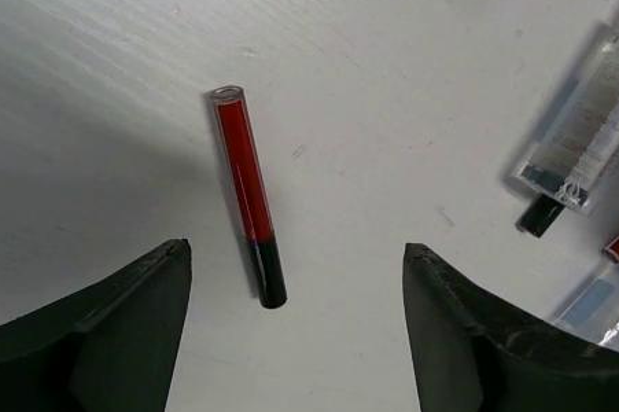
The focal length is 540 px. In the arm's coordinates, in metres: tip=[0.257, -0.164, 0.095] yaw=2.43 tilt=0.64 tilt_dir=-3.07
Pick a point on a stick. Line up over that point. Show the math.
Stick: pixel (246, 195)
Going straight down, the gripper lands at: (205, 156)
Offset right in the image ≈ 0.013 m
Offset up in the image ≈ -0.017 m
Image right, in the arm's axes = (cos(yaw), sin(yaw)) = (cos(2.43), sin(2.43)) = (-0.757, 0.653)
Image up, in the arm's axes = (-sin(yaw), cos(yaw)) = (-0.653, -0.757)
Move = offset right * image right + offset up * image up = 0.013 * (-0.757, 0.653) + (-0.017) * (-0.653, -0.757) = (0.001, 0.021) m
New position = tip + move = (0.257, -0.164) + (0.001, 0.021) = (0.258, -0.143) m
Length of the move = sqrt(0.001^2 + 0.021^2) = 0.021 m
Lined up already (within 0.02 m)? 0.021 >= 0.02, so no
